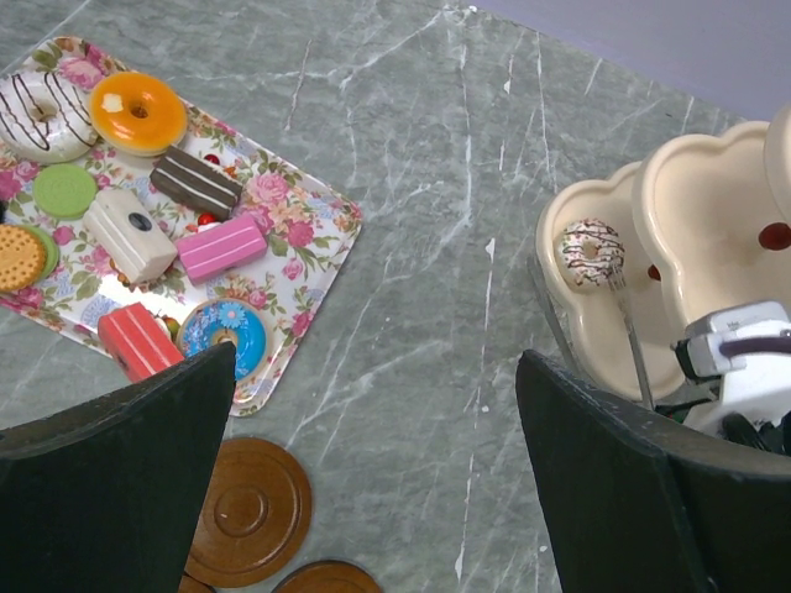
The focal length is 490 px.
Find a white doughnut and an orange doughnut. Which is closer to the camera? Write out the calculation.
White doughnut: pixel (45, 120), depth ≈ 36.1 cm
Orange doughnut: pixel (139, 114), depth ≈ 39.8 cm
Depths: 36.1 < 39.8
Answer: white doughnut
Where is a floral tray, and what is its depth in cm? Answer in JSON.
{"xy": [309, 222], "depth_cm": 44.1}
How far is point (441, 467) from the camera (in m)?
0.440
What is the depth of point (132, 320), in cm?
35.3
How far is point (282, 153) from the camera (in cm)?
44.8
